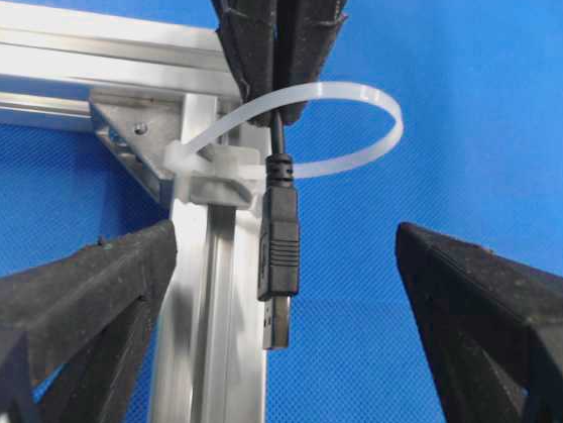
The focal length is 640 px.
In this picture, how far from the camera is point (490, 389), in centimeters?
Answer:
11.7 centimeters
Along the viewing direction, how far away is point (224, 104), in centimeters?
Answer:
21.3 centimeters
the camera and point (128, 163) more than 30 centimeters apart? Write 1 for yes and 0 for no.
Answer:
0
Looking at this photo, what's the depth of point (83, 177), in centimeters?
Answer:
22.0 centimeters
